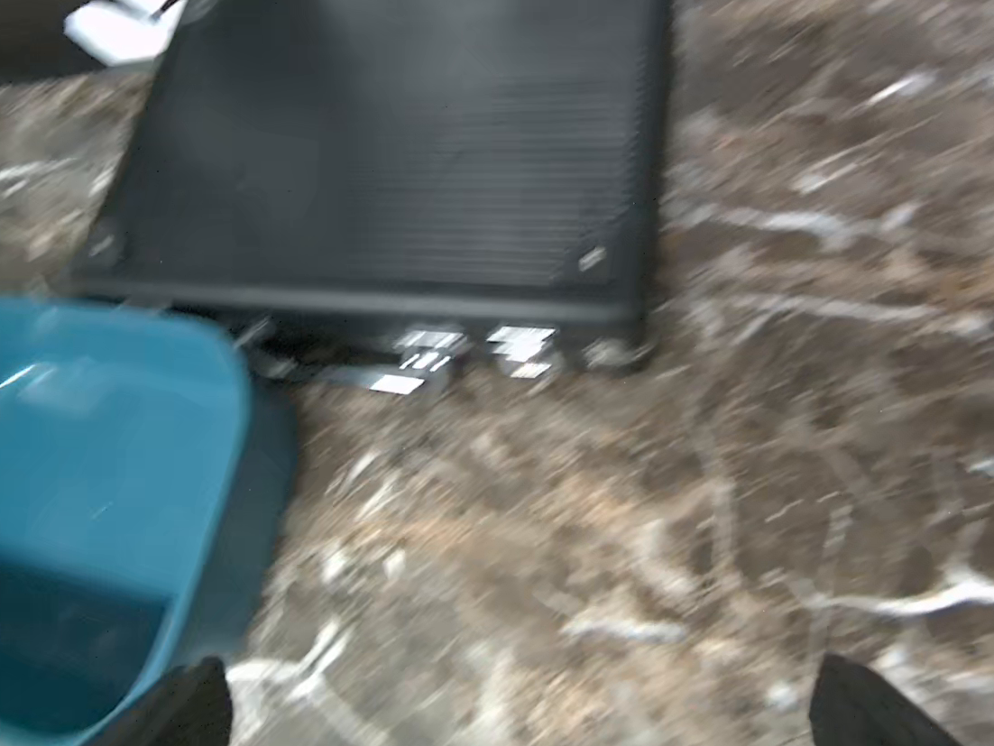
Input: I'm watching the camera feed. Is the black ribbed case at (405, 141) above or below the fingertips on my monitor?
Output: Above.
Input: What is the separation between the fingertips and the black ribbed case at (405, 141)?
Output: 24.4 centimetres.
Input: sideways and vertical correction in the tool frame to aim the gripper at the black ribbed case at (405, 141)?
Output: 5.3 centimetres to the left, 3.8 centimetres up.
